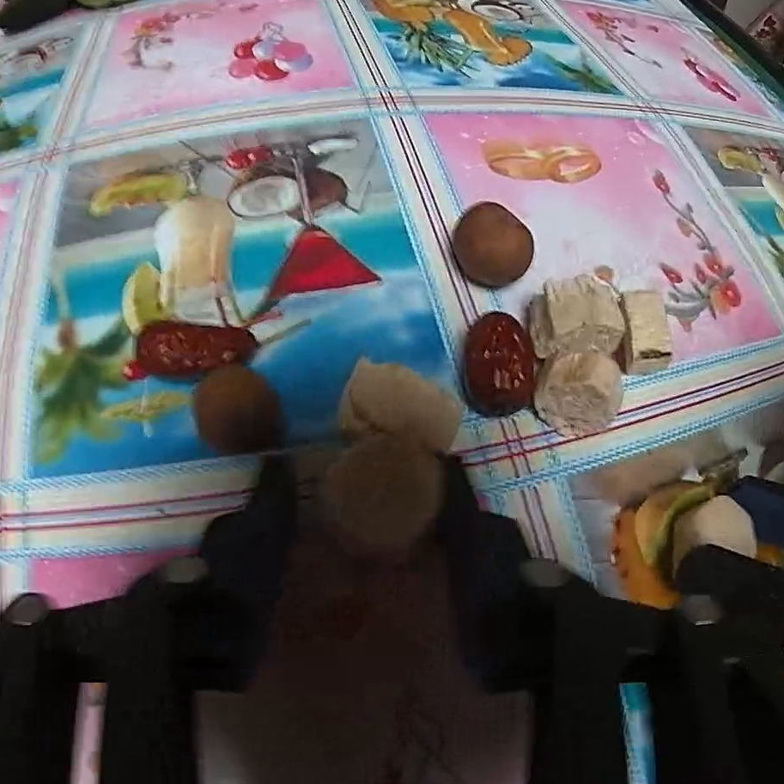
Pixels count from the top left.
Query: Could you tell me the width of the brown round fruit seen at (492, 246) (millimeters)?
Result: 24 millimeters
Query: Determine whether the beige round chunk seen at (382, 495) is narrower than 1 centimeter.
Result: nope
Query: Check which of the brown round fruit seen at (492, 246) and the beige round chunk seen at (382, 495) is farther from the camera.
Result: the brown round fruit
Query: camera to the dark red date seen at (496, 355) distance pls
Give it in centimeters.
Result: 13 centimeters
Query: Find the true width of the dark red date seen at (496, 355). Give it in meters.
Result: 0.02 meters
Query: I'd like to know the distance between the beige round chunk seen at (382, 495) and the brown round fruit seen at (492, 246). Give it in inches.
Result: 3 inches
